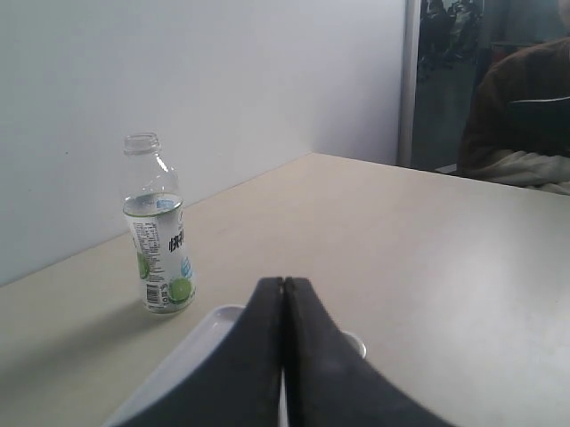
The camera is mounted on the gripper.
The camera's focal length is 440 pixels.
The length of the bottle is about twenty-two centimetres.
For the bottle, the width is six centimetres.
